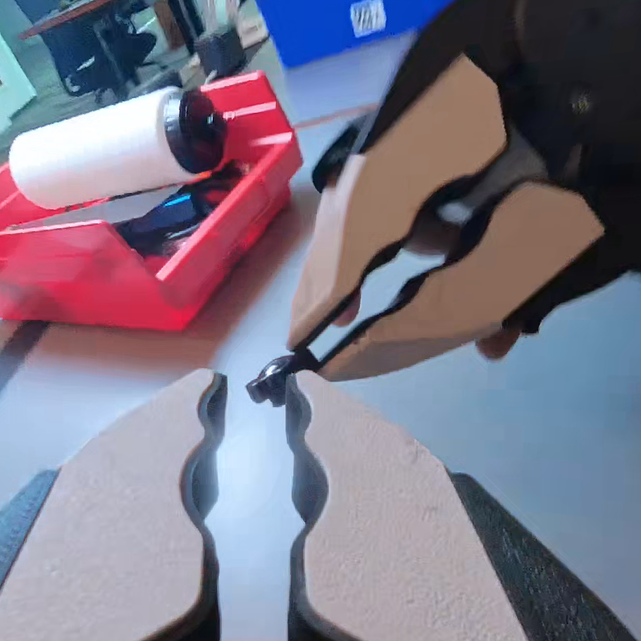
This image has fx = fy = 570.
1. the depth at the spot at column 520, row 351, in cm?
Approximately 30.7 cm.
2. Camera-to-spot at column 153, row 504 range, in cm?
Approximately 8.1 cm.
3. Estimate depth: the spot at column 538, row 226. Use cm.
Approximately 17.7 cm.
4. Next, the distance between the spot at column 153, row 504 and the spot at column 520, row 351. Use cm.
Approximately 25.9 cm.
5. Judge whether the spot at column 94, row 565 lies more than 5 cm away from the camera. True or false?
True.
